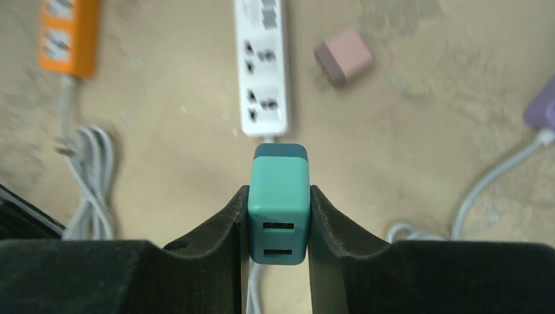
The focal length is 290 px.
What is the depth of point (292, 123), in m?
0.317
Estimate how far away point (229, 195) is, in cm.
33.9
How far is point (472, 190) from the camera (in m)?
0.285
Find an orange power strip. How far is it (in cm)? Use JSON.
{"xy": [70, 17], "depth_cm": 32.9}
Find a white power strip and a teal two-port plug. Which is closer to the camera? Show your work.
White power strip: at (259, 13), depth ≈ 28.5 cm
Teal two-port plug: at (280, 182), depth ≈ 12.0 cm
Compare the depths: 12.0 < 28.5
Answer: teal two-port plug
